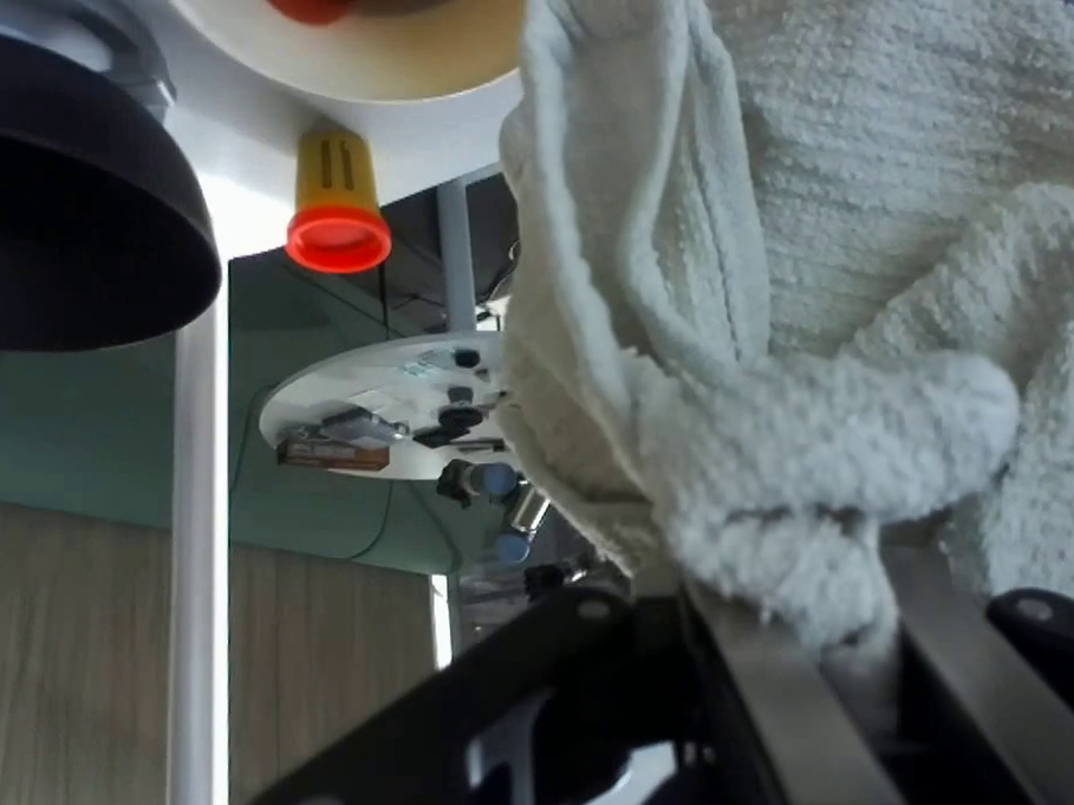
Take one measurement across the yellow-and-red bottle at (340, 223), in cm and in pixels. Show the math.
Physical size ≈ 7.0 cm
Edges: (335, 273), (352, 132)
Apparent size = √((352 − 335)² + (273 − 132)²) = 142 px
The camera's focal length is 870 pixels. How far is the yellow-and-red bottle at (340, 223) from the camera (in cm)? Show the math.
Depth = focal length × physical size ÷ apparent size = 870 × 7.0 ÷ 142 = 42.9 cm
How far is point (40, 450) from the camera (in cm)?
203.6
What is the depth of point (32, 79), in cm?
29.9
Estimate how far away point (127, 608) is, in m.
2.37
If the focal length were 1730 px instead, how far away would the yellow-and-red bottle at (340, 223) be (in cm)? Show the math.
Depth = focal length × physical size ÷ apparent size = 1730 × 7.0 ÷ 142 = 85.3 cm
